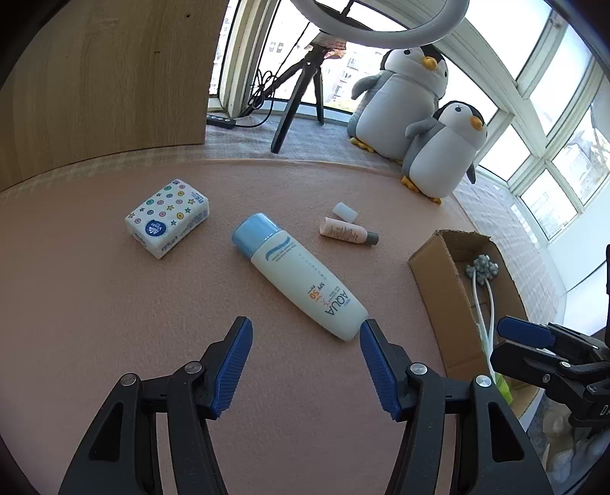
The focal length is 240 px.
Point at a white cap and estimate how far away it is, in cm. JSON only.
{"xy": [345, 211], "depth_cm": 29.0}
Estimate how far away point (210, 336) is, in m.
0.174
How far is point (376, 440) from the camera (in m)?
0.159
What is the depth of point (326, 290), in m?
0.202
